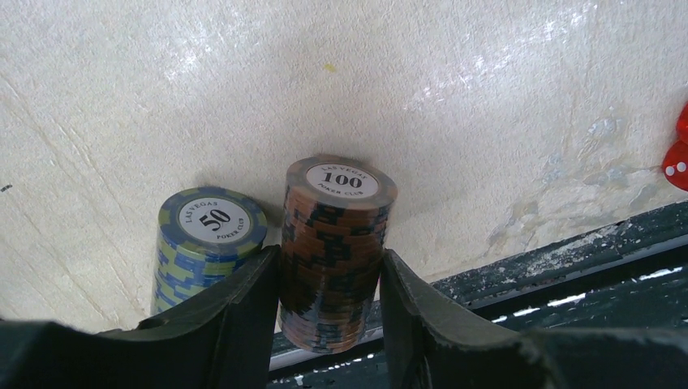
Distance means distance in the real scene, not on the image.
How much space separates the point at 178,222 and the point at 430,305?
0.095 meters

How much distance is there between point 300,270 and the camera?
0.122 meters

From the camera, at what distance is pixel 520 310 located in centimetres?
19.3

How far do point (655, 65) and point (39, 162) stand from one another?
24.0 cm

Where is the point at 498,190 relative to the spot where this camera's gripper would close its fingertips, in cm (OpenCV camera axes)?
(7.3, -2.7, 0.4)

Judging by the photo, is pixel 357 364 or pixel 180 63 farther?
pixel 357 364

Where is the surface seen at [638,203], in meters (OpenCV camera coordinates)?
(0.131, 0.003, 0.156)

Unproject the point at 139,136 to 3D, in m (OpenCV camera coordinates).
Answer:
(-0.082, -0.023, 0.137)

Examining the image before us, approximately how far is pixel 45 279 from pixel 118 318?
0.134ft

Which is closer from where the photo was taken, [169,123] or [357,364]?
[169,123]

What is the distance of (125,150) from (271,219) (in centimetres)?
6.5

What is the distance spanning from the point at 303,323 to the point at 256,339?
3.2 cm

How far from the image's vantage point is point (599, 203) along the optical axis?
0.157m

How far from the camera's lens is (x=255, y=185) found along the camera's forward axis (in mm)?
150

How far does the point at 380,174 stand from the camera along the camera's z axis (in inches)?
5.23

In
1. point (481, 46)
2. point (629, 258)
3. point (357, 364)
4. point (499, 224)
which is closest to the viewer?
point (481, 46)

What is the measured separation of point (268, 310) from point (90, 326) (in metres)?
0.156

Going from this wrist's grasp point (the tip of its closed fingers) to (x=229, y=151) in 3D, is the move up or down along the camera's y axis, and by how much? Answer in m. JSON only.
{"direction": "up", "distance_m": 0.043}

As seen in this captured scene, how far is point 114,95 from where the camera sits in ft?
0.419

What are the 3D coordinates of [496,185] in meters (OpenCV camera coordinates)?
(0.064, -0.004, 0.151)

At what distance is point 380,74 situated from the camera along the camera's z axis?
4.91 inches

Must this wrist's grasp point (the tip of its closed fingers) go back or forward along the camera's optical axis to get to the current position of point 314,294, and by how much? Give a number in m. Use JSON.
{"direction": "back", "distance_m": 0.025}

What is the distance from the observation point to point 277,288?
13.0 cm

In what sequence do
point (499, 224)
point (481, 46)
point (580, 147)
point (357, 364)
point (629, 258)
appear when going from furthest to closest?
point (357, 364) → point (629, 258) → point (499, 224) → point (580, 147) → point (481, 46)

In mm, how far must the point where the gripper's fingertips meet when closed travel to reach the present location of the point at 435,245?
54

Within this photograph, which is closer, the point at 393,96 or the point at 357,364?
the point at 393,96

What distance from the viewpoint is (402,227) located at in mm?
163
